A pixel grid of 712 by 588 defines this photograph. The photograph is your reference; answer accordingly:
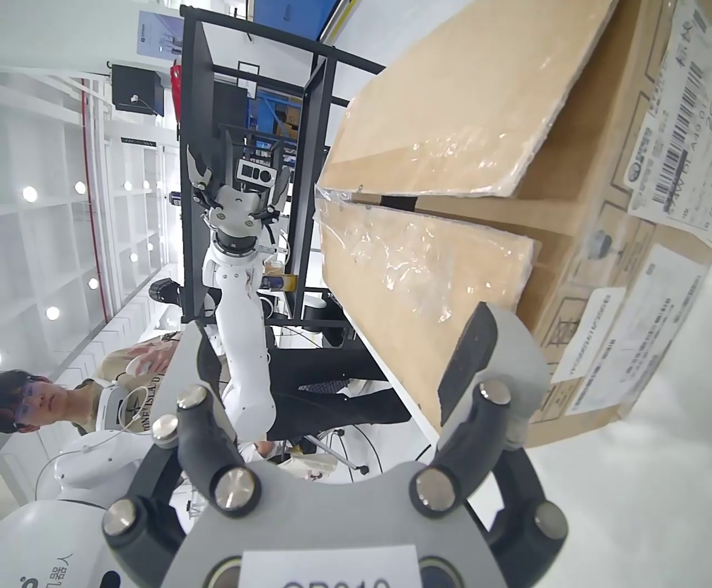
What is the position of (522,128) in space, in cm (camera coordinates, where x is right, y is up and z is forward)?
(6.3, 5.8, 8.9)

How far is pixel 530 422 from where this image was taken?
0.135 metres

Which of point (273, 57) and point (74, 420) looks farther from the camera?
point (273, 57)

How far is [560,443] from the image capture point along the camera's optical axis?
0.747 feet

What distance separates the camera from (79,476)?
0.368m

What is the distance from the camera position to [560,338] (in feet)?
0.370

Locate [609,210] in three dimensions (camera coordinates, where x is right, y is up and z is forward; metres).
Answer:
(0.099, 0.031, 0.092)

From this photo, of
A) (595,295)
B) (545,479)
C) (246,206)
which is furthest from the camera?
(246,206)

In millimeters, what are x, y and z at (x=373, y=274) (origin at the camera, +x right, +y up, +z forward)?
(23, 15, 230)

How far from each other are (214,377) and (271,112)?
3689mm

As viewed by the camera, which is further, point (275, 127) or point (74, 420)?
point (275, 127)

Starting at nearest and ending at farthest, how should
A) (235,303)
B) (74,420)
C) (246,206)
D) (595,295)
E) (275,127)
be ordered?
(595,295), (246,206), (235,303), (74,420), (275,127)

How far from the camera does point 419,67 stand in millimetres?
172

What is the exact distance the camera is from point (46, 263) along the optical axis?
10.821 feet

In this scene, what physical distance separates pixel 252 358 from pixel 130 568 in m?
0.505

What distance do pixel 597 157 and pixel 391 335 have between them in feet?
0.495

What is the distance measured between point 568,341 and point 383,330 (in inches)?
4.88

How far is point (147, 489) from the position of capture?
6.4cm

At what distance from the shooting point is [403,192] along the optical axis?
152mm

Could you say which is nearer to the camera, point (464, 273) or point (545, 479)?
point (464, 273)

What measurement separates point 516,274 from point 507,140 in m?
0.051

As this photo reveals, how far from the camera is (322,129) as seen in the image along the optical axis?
706 millimetres

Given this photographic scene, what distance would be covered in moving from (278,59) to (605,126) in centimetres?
431.1
